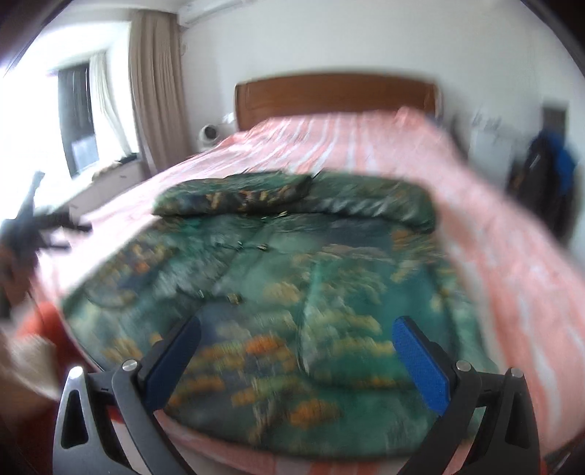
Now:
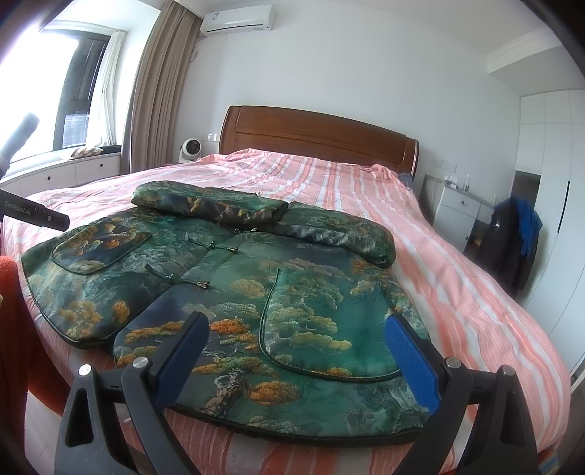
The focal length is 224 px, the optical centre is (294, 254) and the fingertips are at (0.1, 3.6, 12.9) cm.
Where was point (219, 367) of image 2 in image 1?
[257, 394]
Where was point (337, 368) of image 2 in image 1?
[379, 377]
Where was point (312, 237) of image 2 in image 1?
[346, 211]
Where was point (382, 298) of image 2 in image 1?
[428, 280]
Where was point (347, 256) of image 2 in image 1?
[386, 230]
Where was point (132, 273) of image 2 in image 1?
[163, 298]
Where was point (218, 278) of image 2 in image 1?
[250, 286]
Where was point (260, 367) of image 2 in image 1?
[299, 388]
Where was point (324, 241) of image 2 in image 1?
[359, 214]
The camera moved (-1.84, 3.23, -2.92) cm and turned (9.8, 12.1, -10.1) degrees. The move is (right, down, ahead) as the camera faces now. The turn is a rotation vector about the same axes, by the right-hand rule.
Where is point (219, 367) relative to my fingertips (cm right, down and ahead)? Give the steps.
Match in image 1: (257, 394)
Lens distortion: too large to triangulate
Estimated depth ≈ 13.8 cm
Right of the camera ≈ -5.3 cm
Down from the camera ≈ 8.0 cm
From the fingertips = (right, down, depth) - fingertips = (-5.3, 8.0, 13.8) - (0.1, 3.6, 12.9) = (-5.4, 4.4, 0.9) cm
If I closed now, would that point be between the fingertips? no
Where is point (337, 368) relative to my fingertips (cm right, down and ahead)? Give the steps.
Match in image 1: (379, 377)
Lens distortion: too large to triangulate
Estimated depth ≈ 16.1 cm
Right of the camera ≈ 3.4 cm
Down from the camera ≈ 9.2 cm
From the fingertips = (right, down, depth) - fingertips = (3.4, 9.2, 16.1) - (0.1, 3.6, 12.9) = (3.3, 5.6, 3.2) cm
If I closed now, would that point be between the fingertips? no
